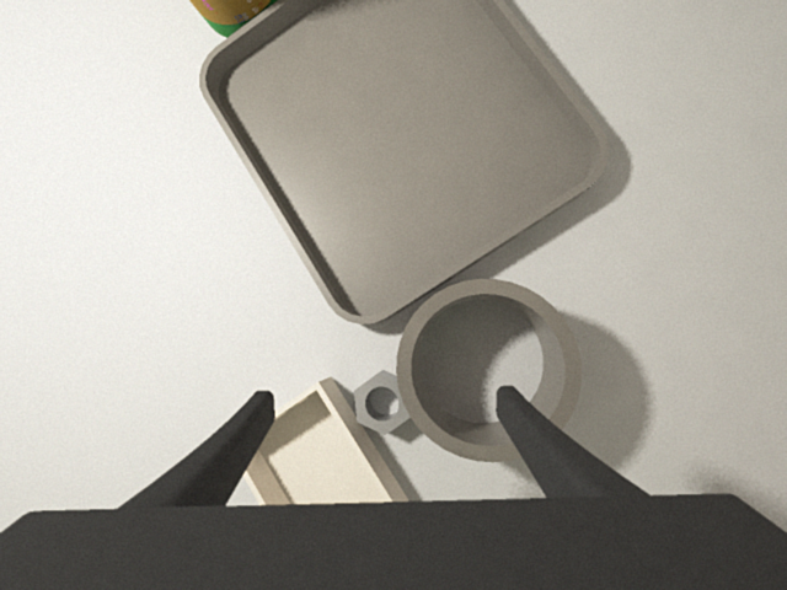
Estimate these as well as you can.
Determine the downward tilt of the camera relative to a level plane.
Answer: About 81°
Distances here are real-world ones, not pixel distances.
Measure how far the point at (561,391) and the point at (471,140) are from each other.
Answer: About 16.1 cm
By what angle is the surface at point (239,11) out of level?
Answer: About 90°
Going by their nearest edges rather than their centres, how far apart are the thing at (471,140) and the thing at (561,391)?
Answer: About 0.6 cm
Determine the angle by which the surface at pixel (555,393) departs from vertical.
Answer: About 1°
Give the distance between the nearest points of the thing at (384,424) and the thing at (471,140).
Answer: About 3.0 cm
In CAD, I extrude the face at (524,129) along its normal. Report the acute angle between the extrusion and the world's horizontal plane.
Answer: About 90°
